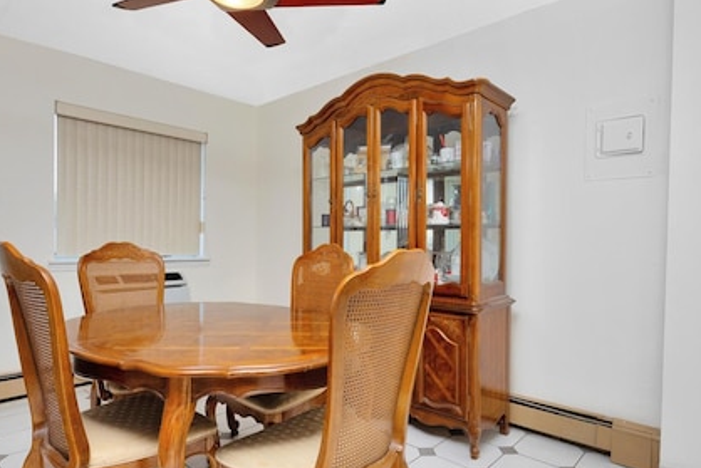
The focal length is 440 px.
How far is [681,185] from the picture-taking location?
6.57 feet

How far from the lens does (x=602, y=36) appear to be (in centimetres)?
238

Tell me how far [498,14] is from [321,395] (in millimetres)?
2420

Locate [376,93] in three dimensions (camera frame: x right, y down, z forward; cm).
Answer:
(16, -84, 267)

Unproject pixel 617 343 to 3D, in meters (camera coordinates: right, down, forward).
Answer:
(1.41, 0.58, 2.27)

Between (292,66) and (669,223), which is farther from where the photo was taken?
(292,66)

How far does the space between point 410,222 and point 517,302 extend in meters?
0.83

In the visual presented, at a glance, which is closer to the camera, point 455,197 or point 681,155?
point 681,155

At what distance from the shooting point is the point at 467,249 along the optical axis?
2354 millimetres

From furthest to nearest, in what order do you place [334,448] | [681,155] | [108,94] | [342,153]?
[108,94], [342,153], [681,155], [334,448]

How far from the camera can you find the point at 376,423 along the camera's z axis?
126 cm

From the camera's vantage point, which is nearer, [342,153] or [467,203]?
[467,203]

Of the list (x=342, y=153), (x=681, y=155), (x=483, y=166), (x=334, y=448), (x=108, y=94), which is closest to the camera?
(x=334, y=448)

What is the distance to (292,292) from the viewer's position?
8.27 feet

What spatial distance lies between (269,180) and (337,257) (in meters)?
2.19

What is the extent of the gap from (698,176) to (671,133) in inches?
9.4

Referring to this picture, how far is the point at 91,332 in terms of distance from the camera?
64.7 inches

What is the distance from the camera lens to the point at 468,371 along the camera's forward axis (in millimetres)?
2275

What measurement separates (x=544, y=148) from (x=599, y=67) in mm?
486

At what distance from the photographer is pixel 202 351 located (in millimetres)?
1397

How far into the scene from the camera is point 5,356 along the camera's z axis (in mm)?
2994

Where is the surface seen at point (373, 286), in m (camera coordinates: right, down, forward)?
(0.06, 0.13, 1.08)

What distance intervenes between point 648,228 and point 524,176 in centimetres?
71
